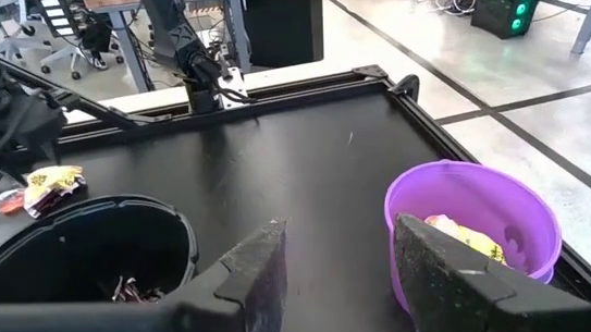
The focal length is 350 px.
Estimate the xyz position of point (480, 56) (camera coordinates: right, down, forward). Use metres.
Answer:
(1.481, -0.879, 2.802)

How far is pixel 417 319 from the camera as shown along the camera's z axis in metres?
0.087

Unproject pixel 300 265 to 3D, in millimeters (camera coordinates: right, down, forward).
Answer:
(7, 118, 419)

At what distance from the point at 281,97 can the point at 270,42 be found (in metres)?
2.206

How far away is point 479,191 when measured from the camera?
0.371 metres

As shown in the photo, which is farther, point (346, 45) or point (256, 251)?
point (346, 45)

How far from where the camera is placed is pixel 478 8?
3244 mm

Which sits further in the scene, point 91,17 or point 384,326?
point 91,17

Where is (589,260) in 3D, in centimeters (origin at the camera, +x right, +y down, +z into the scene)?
(110.8, 35.7, 128.5)

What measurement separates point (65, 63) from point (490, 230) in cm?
377.4

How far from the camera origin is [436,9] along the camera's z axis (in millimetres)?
3761

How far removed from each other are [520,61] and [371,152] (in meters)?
2.753

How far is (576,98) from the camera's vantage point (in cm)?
219.4

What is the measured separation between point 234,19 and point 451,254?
6.686 ft

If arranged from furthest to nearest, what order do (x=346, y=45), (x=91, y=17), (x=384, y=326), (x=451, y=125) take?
(x=346, y=45)
(x=451, y=125)
(x=91, y=17)
(x=384, y=326)

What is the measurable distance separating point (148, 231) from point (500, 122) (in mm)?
2196

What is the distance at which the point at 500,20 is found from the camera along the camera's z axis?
3054mm

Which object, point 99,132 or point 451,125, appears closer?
point 99,132

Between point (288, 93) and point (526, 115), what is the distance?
193.7 centimetres

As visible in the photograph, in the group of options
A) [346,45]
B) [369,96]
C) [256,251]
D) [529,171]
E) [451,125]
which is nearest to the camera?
[256,251]

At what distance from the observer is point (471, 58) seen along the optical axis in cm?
277.9

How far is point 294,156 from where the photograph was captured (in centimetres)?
58.9

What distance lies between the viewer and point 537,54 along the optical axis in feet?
8.981
